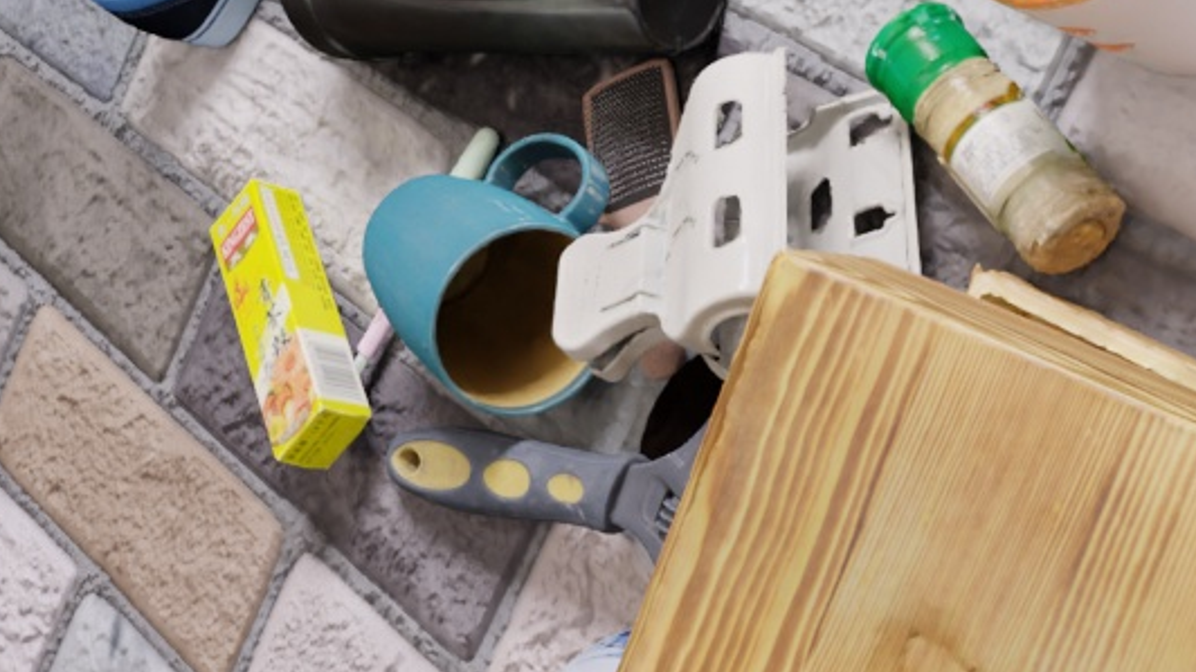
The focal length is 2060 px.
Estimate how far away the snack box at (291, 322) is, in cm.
96.2
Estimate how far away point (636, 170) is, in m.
0.85
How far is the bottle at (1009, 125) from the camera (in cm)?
73.7
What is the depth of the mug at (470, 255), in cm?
86.3
